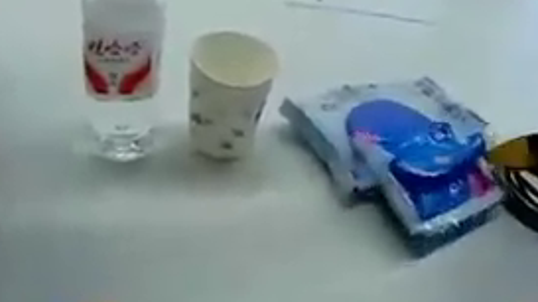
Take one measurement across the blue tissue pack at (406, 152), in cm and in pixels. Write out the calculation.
Actual span ≈ 19.2 cm
Opposite edges: (329, 91), (488, 217)
Span in the image = √((488 − 329)² + (217 − 91)²) = 203 px
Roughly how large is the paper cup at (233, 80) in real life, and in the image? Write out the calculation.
Actual span ≈ 9.7 cm
Opposite edges: (230, 159), (235, 33)
Span in the image = √((235 − 230)² + (159 − 33)²) = 126 px
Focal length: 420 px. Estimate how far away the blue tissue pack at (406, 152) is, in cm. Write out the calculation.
Depth = focal length × actual span ÷ span in the image = 420 × 19.2 ÷ 203 = 39.7 cm
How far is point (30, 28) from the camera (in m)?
0.376
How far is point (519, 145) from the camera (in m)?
0.325
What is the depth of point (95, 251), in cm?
22.4
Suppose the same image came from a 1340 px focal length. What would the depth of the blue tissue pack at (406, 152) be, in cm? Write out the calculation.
Depth = focal length × actual span ÷ span in the image = 1340 × 19.2 ÷ 203 = 126.7 cm
